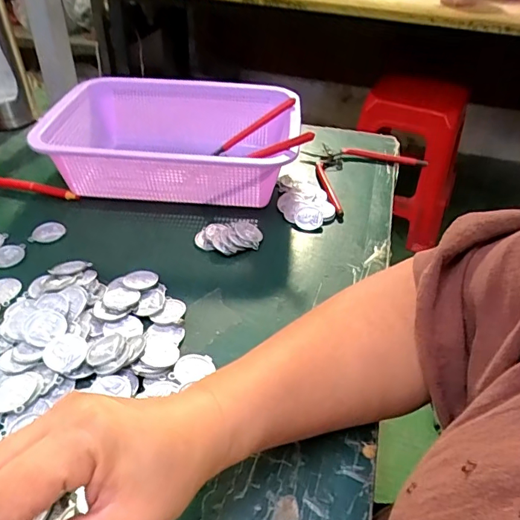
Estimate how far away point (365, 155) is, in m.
0.56
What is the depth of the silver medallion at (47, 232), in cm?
45.8
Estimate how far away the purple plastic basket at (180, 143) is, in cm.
52.8
